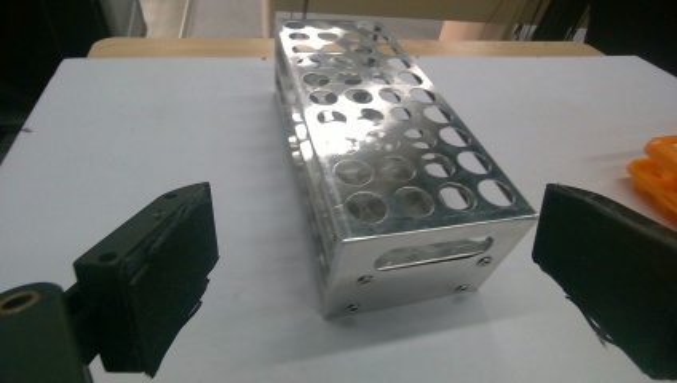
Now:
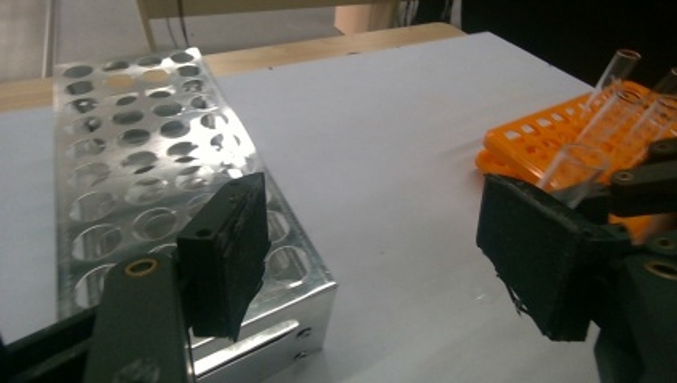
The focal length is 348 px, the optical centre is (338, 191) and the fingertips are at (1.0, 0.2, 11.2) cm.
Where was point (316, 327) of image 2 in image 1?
[495, 260]
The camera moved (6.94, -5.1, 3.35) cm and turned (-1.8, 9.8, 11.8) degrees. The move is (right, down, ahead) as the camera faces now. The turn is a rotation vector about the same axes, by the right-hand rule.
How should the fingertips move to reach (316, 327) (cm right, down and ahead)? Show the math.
Same point in image 1: (495, 260)
Lens distortion: small
With the camera's turn undone = (495, 260) rotated by (1.8, -9.8, -11.8) degrees = (437, 219)
Shift in x = 437 - 316 = 121 px
Pixels from centre = 437 - 338 = 99 px
Depth = (focal length · move right - pixels from centre · move ahead) / shift = (348 · 6.94 - 99 · 3.35) / 121 = (2415.12 - 331.65) / 121 = 2083.47 / 121 = 17.2 cm
Right of the camera = (x - centre x) · depth / focal length = (316 - 338) · 17.2 / 348 = -1.1 cm
Down from the camera = (y - centre y) · depth / focal length = (327 - 191) · 17.2 / 348 = 6.7 cm
From the fingertips = (right, down, depth) - fingertips = (-1.1, 6.7, 17.2) - (1.0, 0.2, 11.2) = (-2.1, 6.5, 6.0) cm
Between the fingers? no
